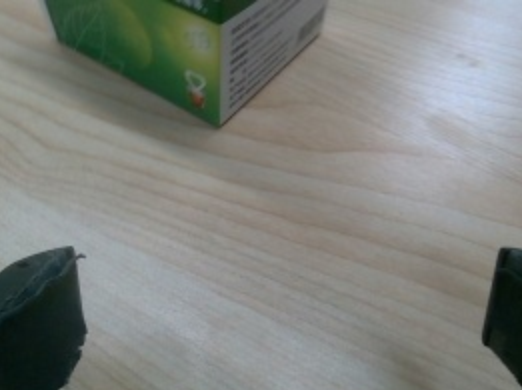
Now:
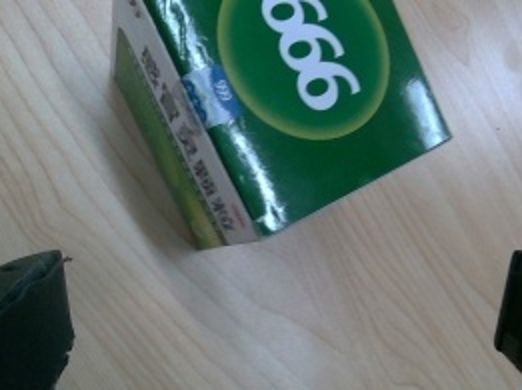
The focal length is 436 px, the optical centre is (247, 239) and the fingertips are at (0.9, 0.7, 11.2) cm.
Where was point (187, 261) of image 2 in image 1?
[210, 142]
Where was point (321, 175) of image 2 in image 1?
out of view
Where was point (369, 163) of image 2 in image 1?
out of view
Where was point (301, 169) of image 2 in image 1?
out of view
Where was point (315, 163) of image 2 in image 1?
out of view
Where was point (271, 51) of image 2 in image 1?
out of view
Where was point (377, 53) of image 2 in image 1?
out of view
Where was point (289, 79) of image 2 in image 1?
out of view
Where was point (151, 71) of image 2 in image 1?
out of view
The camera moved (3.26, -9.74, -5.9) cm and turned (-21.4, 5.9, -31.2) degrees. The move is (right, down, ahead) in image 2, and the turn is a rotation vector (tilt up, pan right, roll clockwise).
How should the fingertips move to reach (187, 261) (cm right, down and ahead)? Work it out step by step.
In image 1: (210, 142)
Lens distortion: small
With the camera's turn undone = (210, 142) rotated by (21.4, -5.9, 31.2) degrees = (271, -67)
Shift in y = -67 − 261 = -328 px
Pixels from centre = -67 − 239 = -306 px
Depth = (focal length × move down − pixels from centre × move ahead) ÷ shift = (436 × (-9.74) − (-306) × (-5.9)) ÷ (-328) = (-4246.64 − 1805.4) ÷ (-328) = -6052.04 ÷ (-328) = 18.5 cm
Right of the camera = (x − centre x) × depth ÷ focal length = (187 − 247) × 18.5 ÷ 436 = -2.5 cm
Down from the camera = (y − centre y) × depth ÷ focal length = (261 − 239) × 18.5 ÷ 436 = 0.9 cm
From the fingertips = (right, down, depth) − fingertips = (-2.5, 0.9, 18.5) − (0.9, 0.7, 11.2) = (-3.4, 0.2, 7.3) cm
Is that point where the fingertips would close? no
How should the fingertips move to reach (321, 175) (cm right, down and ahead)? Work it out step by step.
In image 1: out of view, so can't triangulate
Depth ≈ 12.0 cm
Right of the camera = (x − centre x) × depth ÷ focal length = (321 − 247) × 12.0 ÷ 436 = 2.0 cm
Down from the camera = (y − centre y) × depth ÷ focal length = (175 − 239) × 12.0 ÷ 436 = -1.8 cm
From the fingertips = (right, down, depth) − fingertips = (2.0, -1.8, 12.0) − (0.9, 0.7, 11.2) = (1.1, -2.5, 0.8) cm
Is that point where the fingertips would close? no
